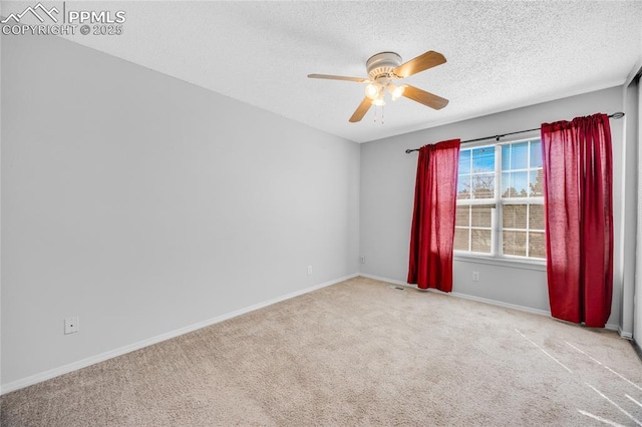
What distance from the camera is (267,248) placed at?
3363 mm

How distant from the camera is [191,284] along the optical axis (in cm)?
263

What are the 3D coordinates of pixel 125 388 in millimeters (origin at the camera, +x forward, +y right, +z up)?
(1766, -1330, -1193)

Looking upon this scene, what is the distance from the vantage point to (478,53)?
82.6 inches

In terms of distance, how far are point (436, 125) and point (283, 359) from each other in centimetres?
367

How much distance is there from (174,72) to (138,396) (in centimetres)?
263

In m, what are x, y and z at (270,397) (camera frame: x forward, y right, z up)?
(1.69, -0.33, -1.20)

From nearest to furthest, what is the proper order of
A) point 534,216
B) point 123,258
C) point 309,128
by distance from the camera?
point 123,258, point 534,216, point 309,128

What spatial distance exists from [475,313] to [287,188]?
282cm

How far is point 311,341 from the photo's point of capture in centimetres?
242

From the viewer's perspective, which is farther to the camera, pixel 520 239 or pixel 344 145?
pixel 344 145

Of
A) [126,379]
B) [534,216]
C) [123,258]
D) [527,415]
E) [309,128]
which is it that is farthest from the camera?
[309,128]

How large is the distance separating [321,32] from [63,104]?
199 centimetres

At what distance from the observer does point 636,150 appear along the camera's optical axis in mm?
2496

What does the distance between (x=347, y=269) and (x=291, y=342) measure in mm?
2372

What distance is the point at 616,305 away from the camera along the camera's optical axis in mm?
2621

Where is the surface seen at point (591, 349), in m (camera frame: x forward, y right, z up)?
(2.27, 2.37, -1.19)

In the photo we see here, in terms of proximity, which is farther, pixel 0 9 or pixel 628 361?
pixel 628 361

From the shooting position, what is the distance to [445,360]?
2.11 metres

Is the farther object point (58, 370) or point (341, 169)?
point (341, 169)

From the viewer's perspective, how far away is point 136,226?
2279 mm

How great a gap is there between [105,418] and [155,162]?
190cm

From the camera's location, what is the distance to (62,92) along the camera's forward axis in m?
1.94
